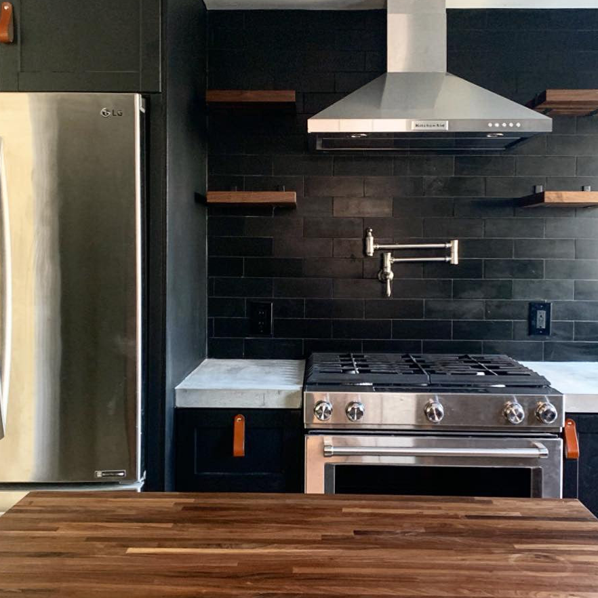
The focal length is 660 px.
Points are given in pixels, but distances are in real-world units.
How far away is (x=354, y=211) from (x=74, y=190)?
142 centimetres

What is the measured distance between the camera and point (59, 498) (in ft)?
4.23

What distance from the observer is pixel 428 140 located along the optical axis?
2906mm

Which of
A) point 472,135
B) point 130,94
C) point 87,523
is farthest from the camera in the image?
point 472,135

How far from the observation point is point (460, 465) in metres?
2.38

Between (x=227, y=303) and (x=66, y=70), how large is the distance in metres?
1.33

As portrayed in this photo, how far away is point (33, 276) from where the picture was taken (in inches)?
87.7

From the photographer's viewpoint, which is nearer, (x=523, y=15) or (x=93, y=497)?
(x=93, y=497)

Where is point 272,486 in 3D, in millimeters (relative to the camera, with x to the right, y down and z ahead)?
(-102, 717, 2520)

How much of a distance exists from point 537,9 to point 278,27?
1237 mm

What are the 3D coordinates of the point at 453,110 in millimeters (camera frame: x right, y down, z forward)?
(632, -767, 2687)

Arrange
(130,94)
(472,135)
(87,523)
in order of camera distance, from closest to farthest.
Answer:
(87,523) → (130,94) → (472,135)

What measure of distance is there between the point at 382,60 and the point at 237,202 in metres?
1.01

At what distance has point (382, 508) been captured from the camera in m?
1.24

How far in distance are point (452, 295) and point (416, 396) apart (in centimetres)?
93

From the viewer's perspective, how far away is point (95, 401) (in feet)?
7.42

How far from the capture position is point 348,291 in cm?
324

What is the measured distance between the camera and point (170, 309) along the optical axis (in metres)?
2.45

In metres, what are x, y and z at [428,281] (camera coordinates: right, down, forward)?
(0.64, -0.08, 3.23)

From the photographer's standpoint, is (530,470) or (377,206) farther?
(377,206)

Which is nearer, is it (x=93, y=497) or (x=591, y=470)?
(x=93, y=497)

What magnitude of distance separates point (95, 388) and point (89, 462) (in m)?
0.25

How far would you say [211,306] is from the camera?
3246 mm
